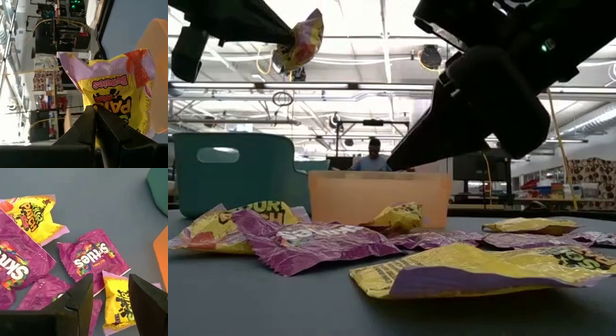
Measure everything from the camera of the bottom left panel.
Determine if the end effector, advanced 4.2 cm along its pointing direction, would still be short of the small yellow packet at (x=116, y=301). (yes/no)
no
